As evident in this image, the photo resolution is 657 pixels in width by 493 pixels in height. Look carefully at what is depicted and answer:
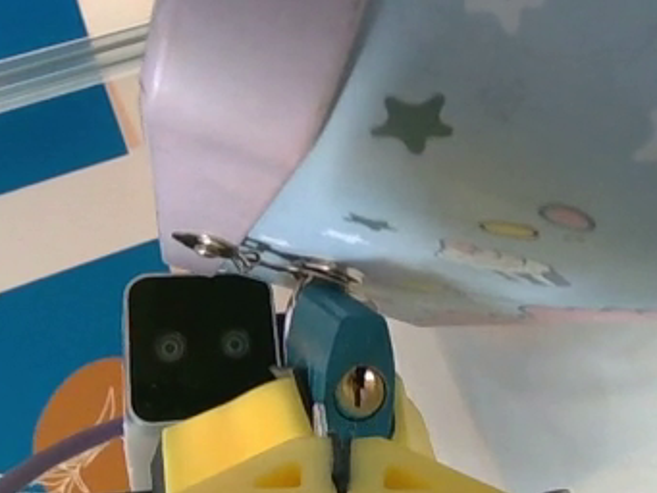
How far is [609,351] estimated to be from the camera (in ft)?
0.882

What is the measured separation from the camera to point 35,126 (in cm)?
86.8

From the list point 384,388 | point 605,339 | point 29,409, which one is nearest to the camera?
point 384,388

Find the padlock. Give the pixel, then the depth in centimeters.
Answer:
(345,359), 11.5 centimeters

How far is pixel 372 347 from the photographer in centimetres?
11.6

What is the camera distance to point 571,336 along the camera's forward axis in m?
0.293

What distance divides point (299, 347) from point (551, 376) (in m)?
0.219

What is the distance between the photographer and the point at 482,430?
43.1cm

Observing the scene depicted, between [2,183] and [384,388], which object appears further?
[2,183]

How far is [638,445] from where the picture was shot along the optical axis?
0.274m

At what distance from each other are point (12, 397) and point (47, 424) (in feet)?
0.151

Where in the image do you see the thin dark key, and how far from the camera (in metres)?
(338,457), 0.086 metres

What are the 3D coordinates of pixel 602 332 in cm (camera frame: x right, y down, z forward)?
(9.8, 3.0, 27.1)

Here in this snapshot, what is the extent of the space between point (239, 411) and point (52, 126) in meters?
0.820

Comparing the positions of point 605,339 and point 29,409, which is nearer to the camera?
point 605,339

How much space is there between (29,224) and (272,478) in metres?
0.822

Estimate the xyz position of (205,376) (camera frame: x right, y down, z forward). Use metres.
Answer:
(-0.034, 0.035, 0.209)

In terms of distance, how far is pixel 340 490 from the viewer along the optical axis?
0.078 m

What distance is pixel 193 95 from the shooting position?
0.067 m
